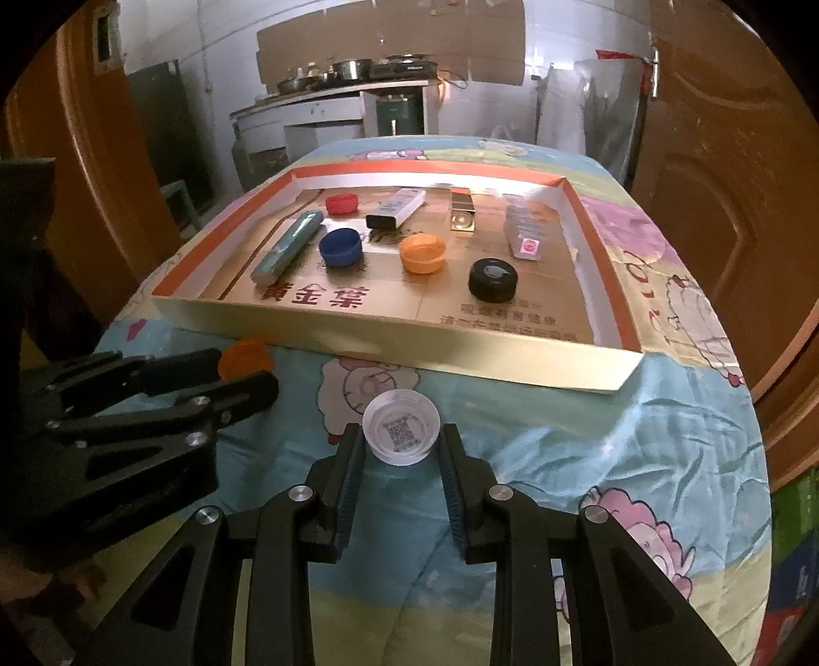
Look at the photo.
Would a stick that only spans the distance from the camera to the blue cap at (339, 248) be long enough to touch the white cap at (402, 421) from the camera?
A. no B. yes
B
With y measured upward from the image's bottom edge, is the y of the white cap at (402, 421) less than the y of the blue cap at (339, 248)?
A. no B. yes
B
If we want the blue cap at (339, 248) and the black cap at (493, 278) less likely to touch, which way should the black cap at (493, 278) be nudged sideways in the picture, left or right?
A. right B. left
A
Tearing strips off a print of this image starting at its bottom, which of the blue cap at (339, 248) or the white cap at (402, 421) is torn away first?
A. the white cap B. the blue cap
A
